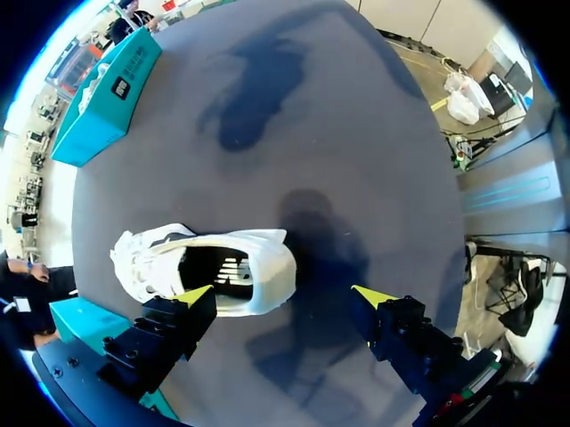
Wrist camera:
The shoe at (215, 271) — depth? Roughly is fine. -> 8 inches.
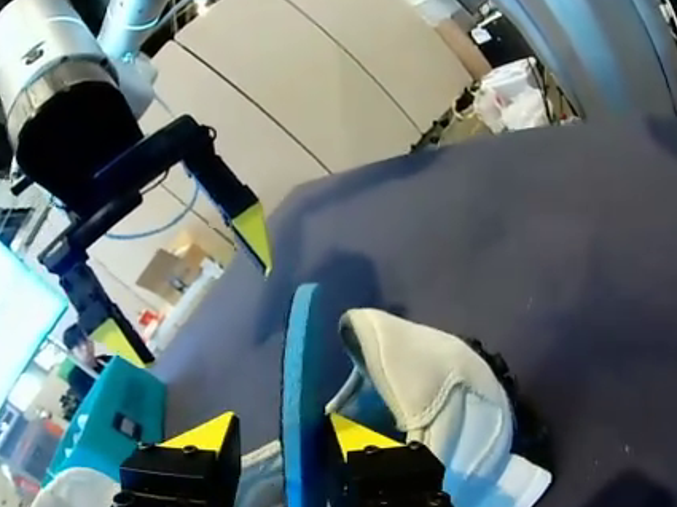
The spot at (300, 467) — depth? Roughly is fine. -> 3 inches.
